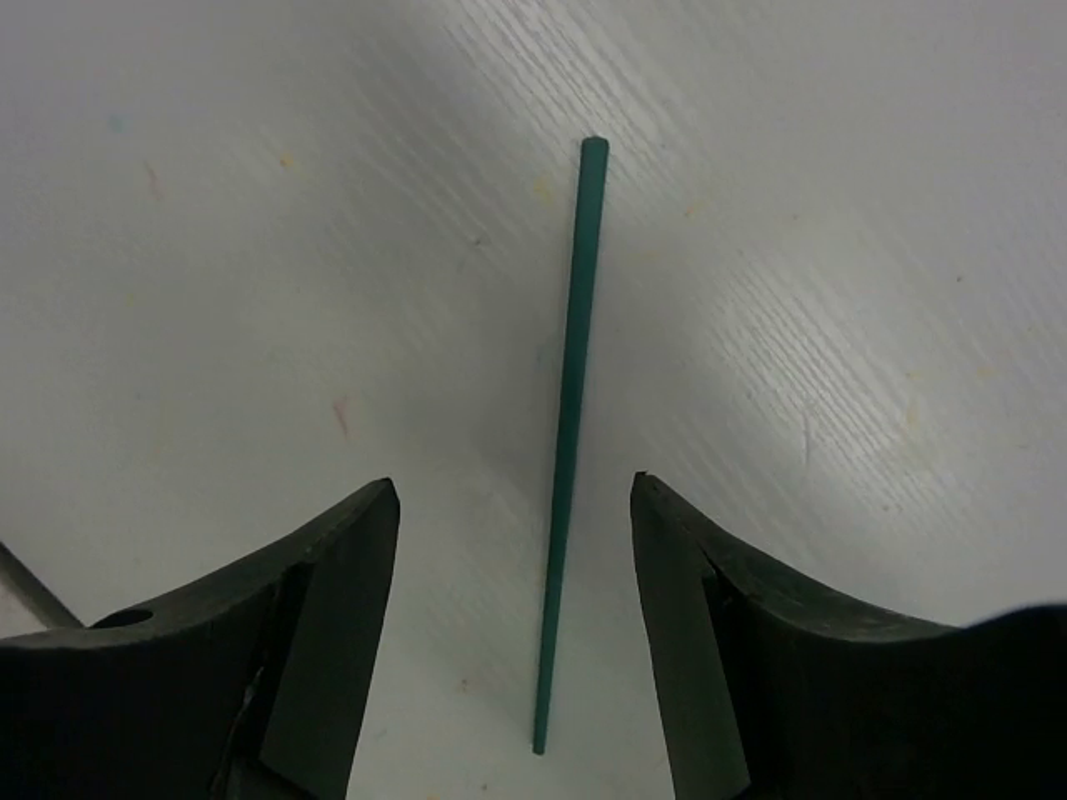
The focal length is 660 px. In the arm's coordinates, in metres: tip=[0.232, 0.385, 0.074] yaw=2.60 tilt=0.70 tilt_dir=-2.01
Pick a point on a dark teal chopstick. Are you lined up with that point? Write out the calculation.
Dark teal chopstick: at (567, 450)
Where the gripper would land if lowered vertically: (529, 450)
Error right in the picture ≈ 0.011 m
Error up in the picture ≈ -0.001 m
Picture right, in the arm's axes = (cos(yaw), sin(yaw)) = (cos(2.60), sin(2.60)) = (-0.857, 0.516)
Picture up, in the arm's axes = (-sin(yaw), cos(yaw)) = (-0.516, -0.857)
Move = error right × picture right + error up × picture up = 0.011 × (-0.857, 0.516) + (-0.001) × (-0.516, -0.857) = (-0.009, 0.007) m
New position = tip + move = (0.232, 0.385) + (-0.009, 0.007) = (0.223, 0.392) m
Distance to move = √((-0.009)² + 0.007²) = 0.011 m
Lined up (within 0.02 m)? 0.011 < 0.02, so yes
